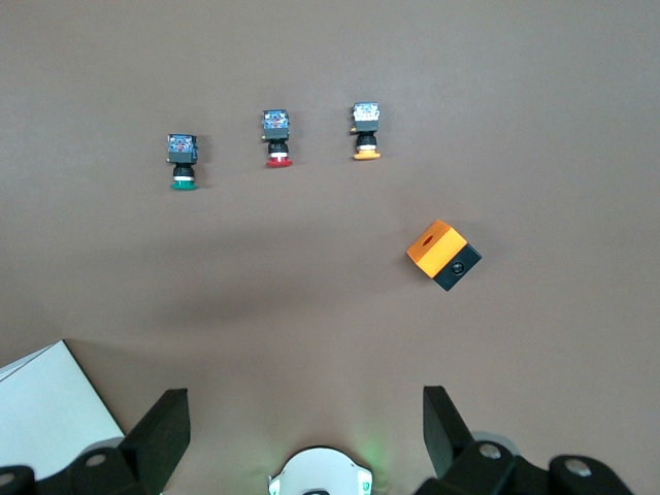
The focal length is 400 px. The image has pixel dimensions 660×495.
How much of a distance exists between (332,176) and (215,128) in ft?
0.618

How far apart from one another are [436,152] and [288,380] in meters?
0.448

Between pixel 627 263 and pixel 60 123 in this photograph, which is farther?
pixel 627 263

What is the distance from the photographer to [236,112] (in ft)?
1.918

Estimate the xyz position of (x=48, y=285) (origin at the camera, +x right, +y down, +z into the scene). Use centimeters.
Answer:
(-45.9, 5.8, 64.0)

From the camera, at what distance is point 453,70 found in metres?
0.575

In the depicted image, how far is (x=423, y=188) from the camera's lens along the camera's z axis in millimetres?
615

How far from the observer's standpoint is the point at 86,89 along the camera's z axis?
574mm

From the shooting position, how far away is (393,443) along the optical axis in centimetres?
72.0

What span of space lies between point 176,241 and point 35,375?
11.01 inches

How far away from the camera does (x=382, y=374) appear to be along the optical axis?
0.688m

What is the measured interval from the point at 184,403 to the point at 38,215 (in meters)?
0.627

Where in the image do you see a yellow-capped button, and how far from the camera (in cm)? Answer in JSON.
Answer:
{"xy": [364, 129], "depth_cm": 56.8}

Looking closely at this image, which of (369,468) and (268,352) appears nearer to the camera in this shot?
(268,352)

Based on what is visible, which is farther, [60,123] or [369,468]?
[369,468]

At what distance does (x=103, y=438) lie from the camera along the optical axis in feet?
2.138

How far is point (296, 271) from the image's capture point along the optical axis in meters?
0.643

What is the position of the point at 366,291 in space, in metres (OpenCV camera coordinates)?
(0.056, 0.069, 0.653)

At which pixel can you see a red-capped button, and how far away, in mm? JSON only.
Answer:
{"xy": [274, 137], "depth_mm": 566}
